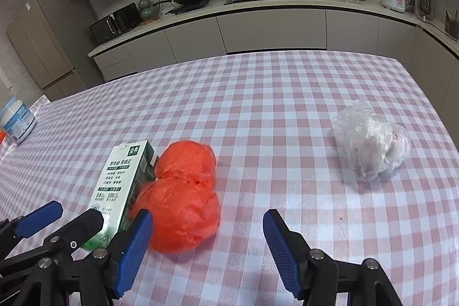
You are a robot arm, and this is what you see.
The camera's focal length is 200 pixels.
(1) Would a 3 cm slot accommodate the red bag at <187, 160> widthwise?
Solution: Nope.
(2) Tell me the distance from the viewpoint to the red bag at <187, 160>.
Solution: Roughly 17.4 cm.
